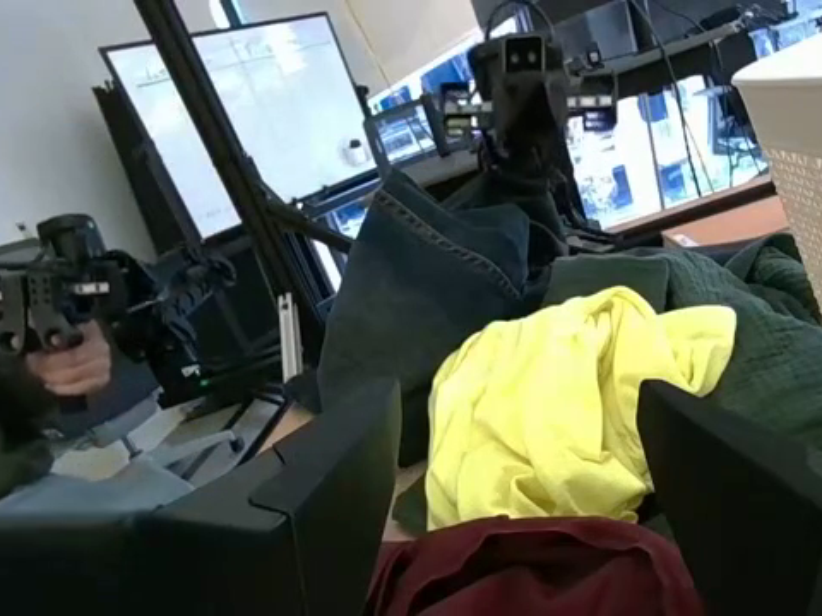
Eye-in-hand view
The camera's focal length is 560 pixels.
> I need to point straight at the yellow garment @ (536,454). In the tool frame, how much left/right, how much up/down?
In the tool frame, pointing the fingers straight at the yellow garment @ (536,454) calls for a shift of 0.8 inches right and 4.4 inches down.
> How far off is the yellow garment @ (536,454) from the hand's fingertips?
Distance from the fingertips to the yellow garment @ (536,454): 7.2 inches.
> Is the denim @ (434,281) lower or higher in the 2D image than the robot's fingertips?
The denim @ (434,281) is higher in the 2D image.
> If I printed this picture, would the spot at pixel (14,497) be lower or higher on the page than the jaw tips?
The spot at pixel (14,497) is lower in the picture.
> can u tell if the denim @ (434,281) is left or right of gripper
To reach the denim @ (434,281), the hand has to go left.
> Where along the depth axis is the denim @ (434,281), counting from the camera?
From the look of it, the denim @ (434,281) is 19.4 inches from the camera.
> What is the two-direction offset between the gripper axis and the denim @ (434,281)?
To line the gripper up with the denim @ (434,281) in its own frame, it should move 1.9 inches left and 3.6 inches down.
